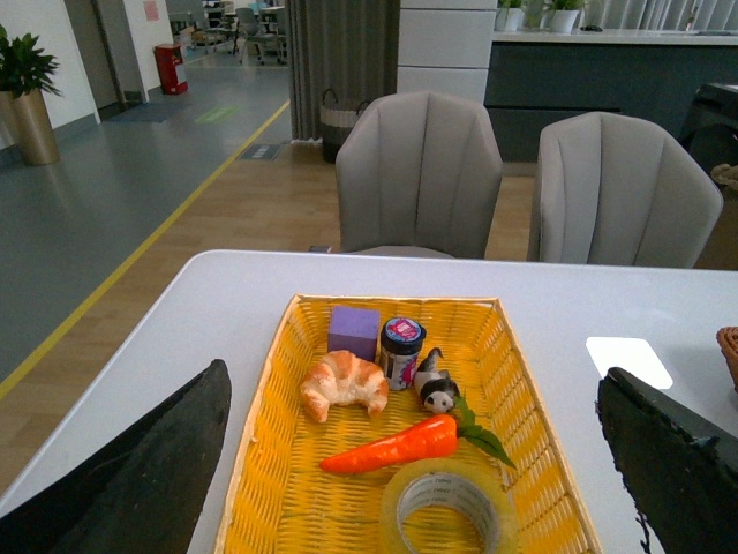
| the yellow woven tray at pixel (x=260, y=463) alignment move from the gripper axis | 105 millimeters left and 273 millimeters down |
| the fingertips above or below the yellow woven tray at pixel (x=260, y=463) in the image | above |
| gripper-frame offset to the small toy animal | 66 millimeters right, 284 millimeters down and 294 millimeters forward |
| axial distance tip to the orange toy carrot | 227 millimeters |
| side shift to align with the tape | 66 millimeters right |
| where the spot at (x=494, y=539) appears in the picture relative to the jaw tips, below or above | below |
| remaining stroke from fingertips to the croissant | 301 millimeters |
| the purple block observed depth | 533 millimeters |
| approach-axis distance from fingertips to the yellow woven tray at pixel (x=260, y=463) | 195 millimeters |
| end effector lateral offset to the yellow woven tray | 105 millimeters left |
